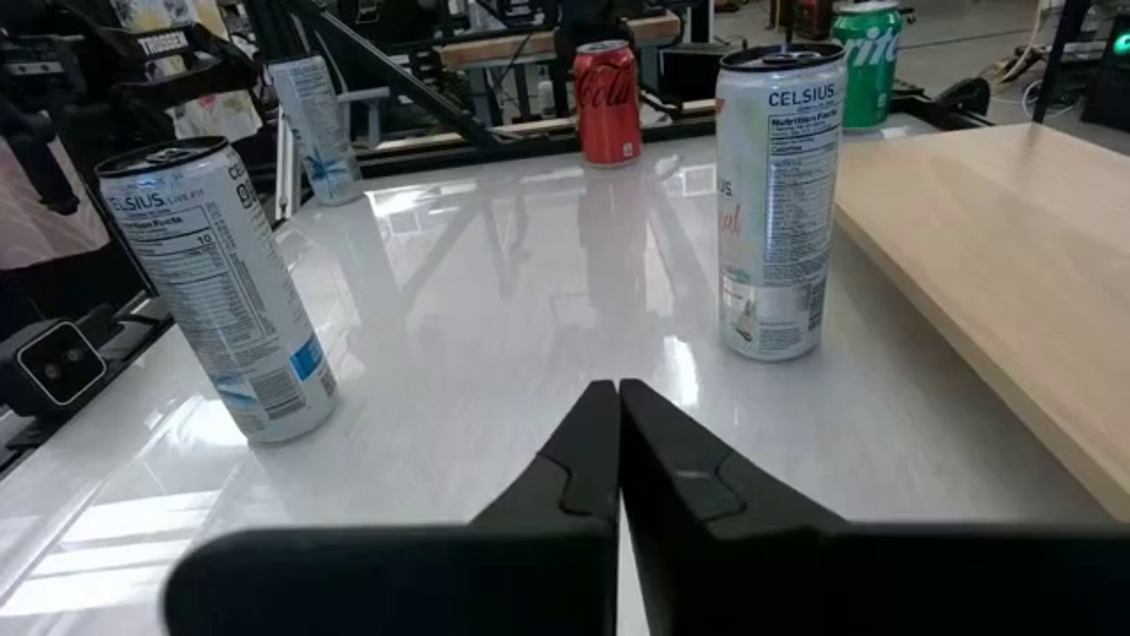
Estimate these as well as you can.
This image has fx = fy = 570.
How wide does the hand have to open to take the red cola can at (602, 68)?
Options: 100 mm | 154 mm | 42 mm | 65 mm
65 mm
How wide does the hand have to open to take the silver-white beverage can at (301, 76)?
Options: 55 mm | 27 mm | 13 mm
55 mm
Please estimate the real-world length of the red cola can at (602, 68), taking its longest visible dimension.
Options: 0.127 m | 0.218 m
0.127 m
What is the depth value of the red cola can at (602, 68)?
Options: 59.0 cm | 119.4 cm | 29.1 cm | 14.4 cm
59.0 cm
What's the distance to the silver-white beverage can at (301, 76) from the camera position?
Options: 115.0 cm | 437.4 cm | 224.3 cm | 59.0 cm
59.0 cm
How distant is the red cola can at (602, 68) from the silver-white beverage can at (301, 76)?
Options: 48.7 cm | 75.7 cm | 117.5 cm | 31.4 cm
31.4 cm
